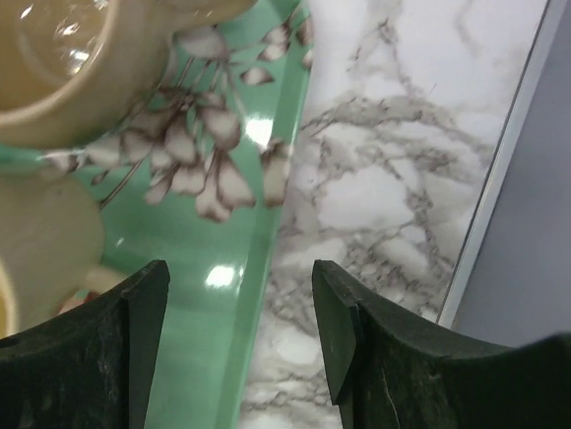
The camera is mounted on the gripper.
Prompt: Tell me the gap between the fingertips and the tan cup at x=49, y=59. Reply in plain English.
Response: The distance separating the tan cup at x=49, y=59 from the fingertips is 0.145 m.

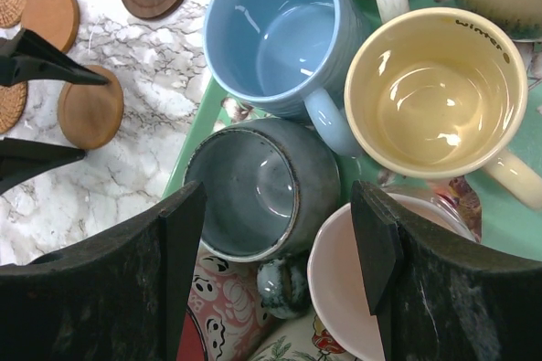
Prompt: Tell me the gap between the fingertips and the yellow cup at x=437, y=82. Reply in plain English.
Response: The distance separating the yellow cup at x=437, y=82 from the fingertips is 0.157 m.

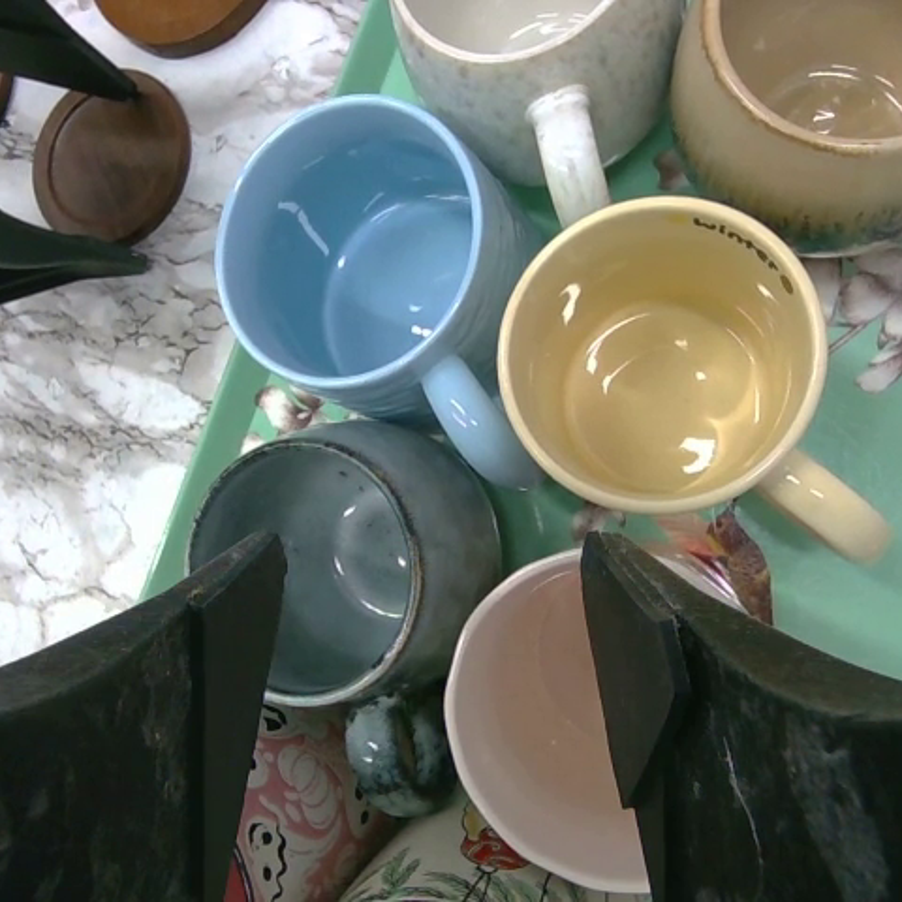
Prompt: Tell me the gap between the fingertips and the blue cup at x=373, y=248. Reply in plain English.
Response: The distance separating the blue cup at x=373, y=248 from the fingertips is 0.187 m.

